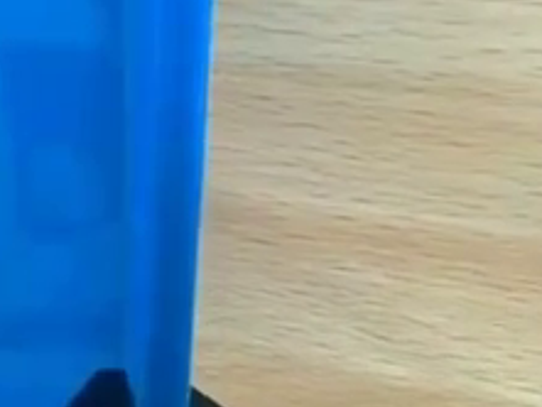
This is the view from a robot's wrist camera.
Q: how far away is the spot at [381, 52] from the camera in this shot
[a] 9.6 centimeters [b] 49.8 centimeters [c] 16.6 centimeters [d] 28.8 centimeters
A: c
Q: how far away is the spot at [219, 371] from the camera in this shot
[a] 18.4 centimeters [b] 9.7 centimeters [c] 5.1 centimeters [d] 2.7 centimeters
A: a
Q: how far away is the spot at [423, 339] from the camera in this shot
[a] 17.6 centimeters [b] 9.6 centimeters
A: a
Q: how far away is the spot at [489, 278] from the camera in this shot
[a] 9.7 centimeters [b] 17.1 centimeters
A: b
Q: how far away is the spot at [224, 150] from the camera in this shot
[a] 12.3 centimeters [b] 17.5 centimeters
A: b
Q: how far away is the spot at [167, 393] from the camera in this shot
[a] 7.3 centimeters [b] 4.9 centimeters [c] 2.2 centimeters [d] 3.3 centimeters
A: a
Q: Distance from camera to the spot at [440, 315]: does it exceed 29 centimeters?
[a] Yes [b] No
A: b
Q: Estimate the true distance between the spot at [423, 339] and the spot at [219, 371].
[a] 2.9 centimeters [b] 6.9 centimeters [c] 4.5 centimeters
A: c
